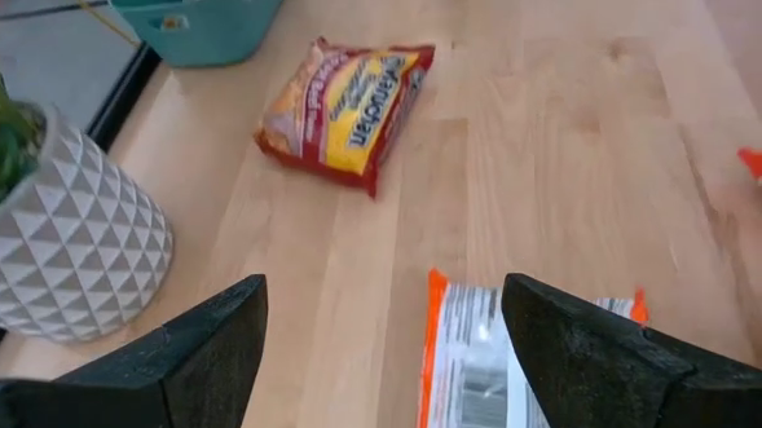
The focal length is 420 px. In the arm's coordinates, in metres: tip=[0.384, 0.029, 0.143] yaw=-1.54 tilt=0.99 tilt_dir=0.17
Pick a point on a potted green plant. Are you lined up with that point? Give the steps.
Potted green plant: pixel (39, 235)
Going straight down, the gripper lands at: (425, 405)
Error right in the image ≈ -0.191 m
Error up in the image ≈ 0.077 m
Image right, in the arm's axes = (cos(yaw), sin(yaw)) = (cos(-1.54), sin(-1.54)) = (0.031, -1.000)
Image up, in the arm's axes = (-sin(yaw), cos(yaw)) = (1.000, 0.031)
Move = error right * image right + error up * image up = -0.191 * (0.031, -1.000) + 0.077 * (1.000, 0.031) = (0.071, 0.193) m
Target = tip + move = (0.384, 0.029) + (0.071, 0.193) = (0.455, 0.222) m
Distance to move = sqrt(0.071^2 + 0.193^2) = 0.206 m
Lined up (within 0.02 m)? 0.206 >= 0.02, so no
